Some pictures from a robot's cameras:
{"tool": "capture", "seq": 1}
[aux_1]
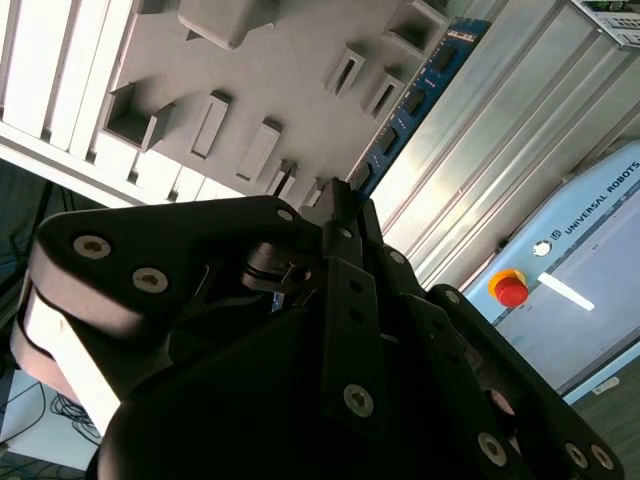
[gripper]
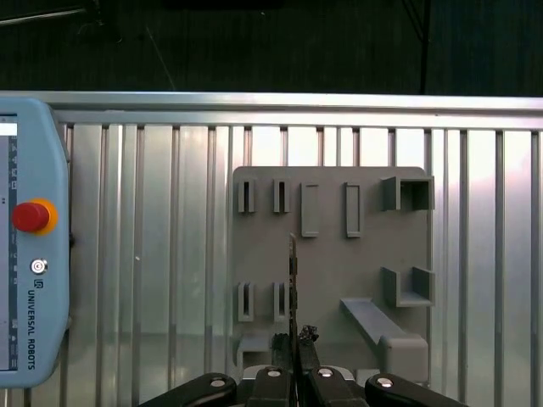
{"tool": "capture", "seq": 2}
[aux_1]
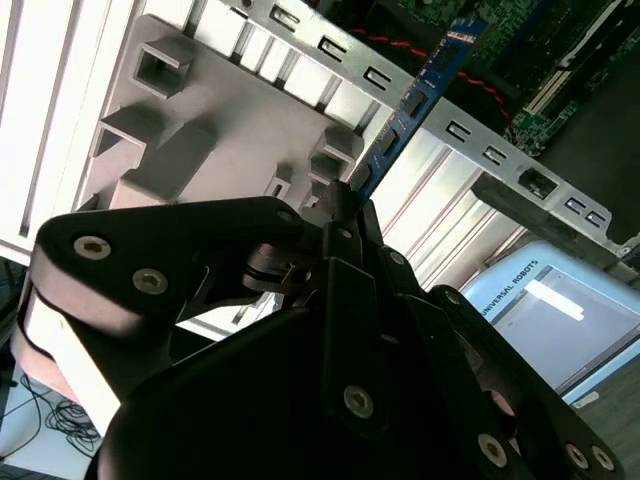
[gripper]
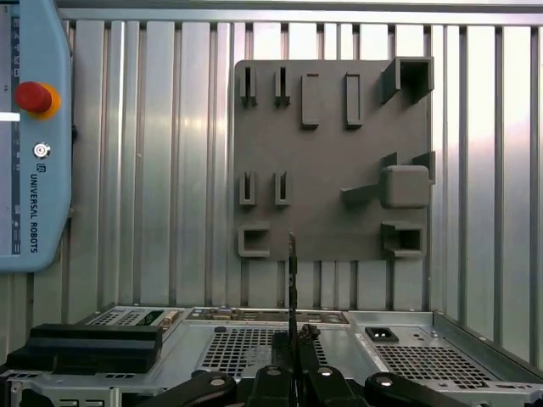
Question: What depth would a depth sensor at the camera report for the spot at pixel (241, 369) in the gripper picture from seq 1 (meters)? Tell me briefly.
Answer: Around 0.319 m.

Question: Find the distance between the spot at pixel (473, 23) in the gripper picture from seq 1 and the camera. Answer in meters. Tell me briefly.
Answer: It's roughly 1.177 m from the lens.

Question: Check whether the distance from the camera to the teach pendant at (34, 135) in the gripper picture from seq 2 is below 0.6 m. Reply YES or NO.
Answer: YES

